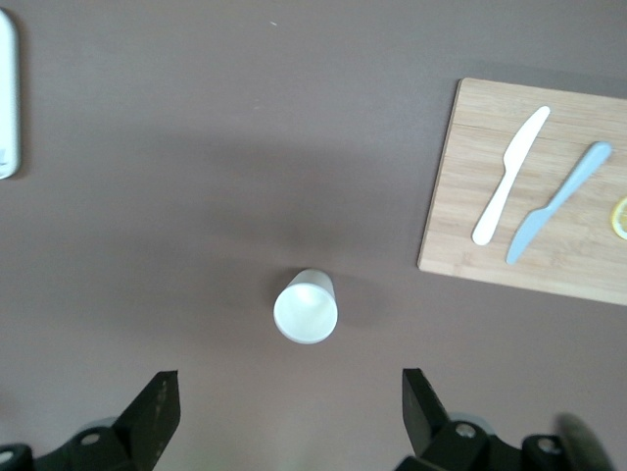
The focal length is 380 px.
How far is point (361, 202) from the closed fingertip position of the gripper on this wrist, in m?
0.35

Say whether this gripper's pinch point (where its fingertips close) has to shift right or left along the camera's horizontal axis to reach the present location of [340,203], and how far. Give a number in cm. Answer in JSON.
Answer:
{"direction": "right", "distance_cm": 4.3}

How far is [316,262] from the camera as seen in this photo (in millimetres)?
522

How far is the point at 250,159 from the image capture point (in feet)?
1.62

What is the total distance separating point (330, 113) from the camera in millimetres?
469

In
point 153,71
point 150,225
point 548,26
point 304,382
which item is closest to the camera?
point 548,26

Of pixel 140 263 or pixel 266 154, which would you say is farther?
pixel 140 263

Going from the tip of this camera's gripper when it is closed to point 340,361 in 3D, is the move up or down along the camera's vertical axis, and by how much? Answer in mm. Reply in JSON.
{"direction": "down", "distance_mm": 123}

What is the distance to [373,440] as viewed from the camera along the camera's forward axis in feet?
1.93

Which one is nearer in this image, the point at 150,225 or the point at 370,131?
the point at 370,131

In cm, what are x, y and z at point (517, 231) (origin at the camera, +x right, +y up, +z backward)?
(25.2, 0.7, -47.0)

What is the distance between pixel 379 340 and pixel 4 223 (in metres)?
0.58

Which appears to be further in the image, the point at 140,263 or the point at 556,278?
the point at 140,263

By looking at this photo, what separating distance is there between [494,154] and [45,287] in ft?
2.18

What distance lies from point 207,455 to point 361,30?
67.9 centimetres

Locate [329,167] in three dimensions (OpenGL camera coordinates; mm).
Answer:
(18, 89, -486)

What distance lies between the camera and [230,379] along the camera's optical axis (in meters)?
0.59

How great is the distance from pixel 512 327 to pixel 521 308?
0.03m

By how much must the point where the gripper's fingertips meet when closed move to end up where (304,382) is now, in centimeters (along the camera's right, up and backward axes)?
(-0.7, -16.0, -41.0)

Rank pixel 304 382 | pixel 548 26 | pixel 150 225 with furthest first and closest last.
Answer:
1. pixel 304 382
2. pixel 150 225
3. pixel 548 26

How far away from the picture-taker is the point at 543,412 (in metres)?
0.55

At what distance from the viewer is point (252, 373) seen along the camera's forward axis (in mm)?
579

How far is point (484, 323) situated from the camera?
51.9 centimetres

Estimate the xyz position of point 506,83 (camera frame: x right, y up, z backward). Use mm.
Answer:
(219, 176, -432)

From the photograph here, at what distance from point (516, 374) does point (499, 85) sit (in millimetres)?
389

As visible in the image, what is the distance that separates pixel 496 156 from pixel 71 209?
0.58 meters

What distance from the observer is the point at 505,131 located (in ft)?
1.46
